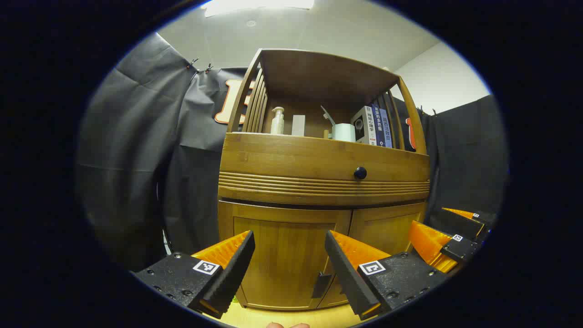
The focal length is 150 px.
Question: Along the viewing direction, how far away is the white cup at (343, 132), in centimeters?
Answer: 45.1 cm.

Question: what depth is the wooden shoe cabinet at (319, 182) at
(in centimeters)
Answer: 26.8 cm.

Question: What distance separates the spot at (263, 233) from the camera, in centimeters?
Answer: 26.8 cm.

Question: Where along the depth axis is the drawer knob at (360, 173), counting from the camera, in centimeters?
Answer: 26.1 cm.

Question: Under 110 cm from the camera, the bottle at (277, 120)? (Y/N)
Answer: Y.

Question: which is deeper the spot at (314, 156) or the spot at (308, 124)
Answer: The spot at (308, 124).

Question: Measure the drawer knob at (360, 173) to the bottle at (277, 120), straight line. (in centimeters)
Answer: 40.1 cm.

